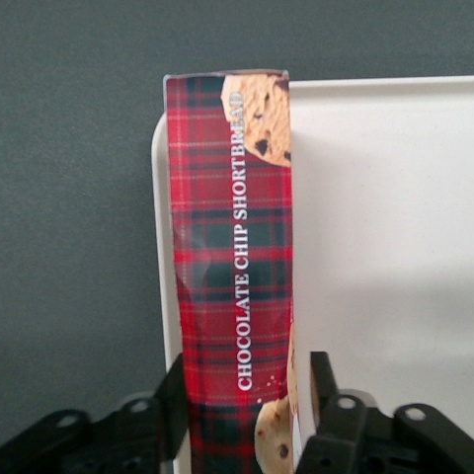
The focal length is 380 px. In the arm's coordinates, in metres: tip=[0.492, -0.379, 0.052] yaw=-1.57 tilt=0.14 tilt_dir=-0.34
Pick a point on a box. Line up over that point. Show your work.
Box: at (235, 256)
Where the gripper would land: (248, 364)
Error right in the image ≈ -0.002 m
Error up in the image ≈ 0.050 m
Image right, in the arm's axes = (cos(yaw), sin(yaw)) = (cos(-1.57), sin(-1.57)) = (0.001, -1.000)
Image up, in the arm's axes = (-sin(yaw), cos(yaw)) = (1.000, 0.001)
Move = error right * image right + error up * image up = -0.002 * (0.001, -1.000) + 0.050 * (1.000, 0.001) = (0.050, 0.002) m
Target = tip + move = (0.492, -0.379) + (0.050, 0.002) = (0.542, -0.377) m
Distance to move = sqrt(0.050^2 + 0.002^2) = 0.050 m
Lined up before moving (within 0.02 m)? 0.050 >= 0.02, so no
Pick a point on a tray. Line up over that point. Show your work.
Tray: at (433, 247)
Where the gripper would land: (248, 364)
Error right in the image ≈ 0.101 m
Error up in the image ≈ 0.047 m
Image right, in the arm's axes = (cos(yaw), sin(yaw)) = (cos(-1.57), sin(-1.57)) = (0.001, -1.000)
Image up, in the arm's axes = (-sin(yaw), cos(yaw)) = (1.000, 0.001)
Move = error right * image right + error up * image up = 0.101 * (0.001, -1.000) + 0.047 * (1.000, 0.001) = (0.047, -0.101) m
Target = tip + move = (0.492, -0.379) + (0.047, -0.101) = (0.539, -0.480) m
Distance to move = sqrt(0.047^2 + (-0.101)^2) = 0.111 m
Lined up before moving (within 0.02 m)? 0.111 >= 0.02, so no
